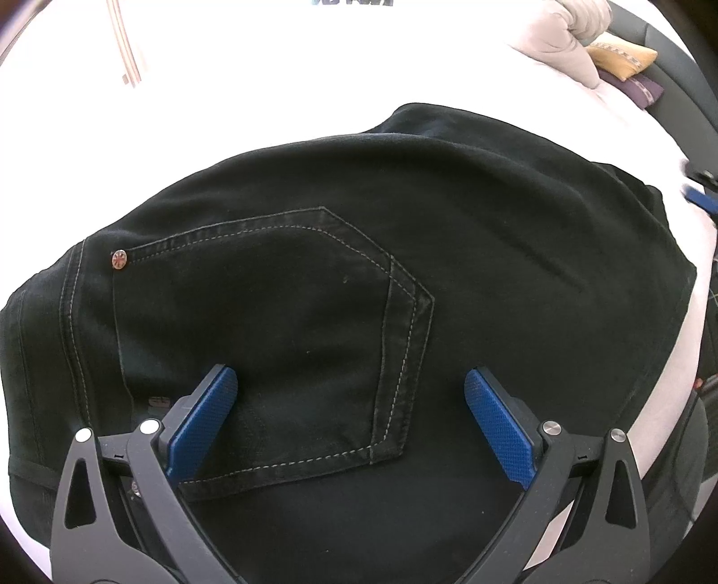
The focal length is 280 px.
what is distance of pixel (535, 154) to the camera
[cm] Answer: Looks like 14.9 centimeters.
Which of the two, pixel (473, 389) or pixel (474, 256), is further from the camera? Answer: It's pixel (474, 256).
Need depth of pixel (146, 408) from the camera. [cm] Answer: Somewhere near 10.7 centimeters.
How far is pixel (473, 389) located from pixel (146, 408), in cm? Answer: About 15.9 centimeters, straight-line.
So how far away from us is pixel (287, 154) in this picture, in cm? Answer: Its depth is about 13.3 centimeters.
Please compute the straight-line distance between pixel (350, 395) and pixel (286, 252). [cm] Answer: Looks like 6.9 centimeters.
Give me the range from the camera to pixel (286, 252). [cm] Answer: Roughly 12.0 centimeters from the viewpoint.
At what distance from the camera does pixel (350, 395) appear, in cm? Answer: 11.4 centimeters.
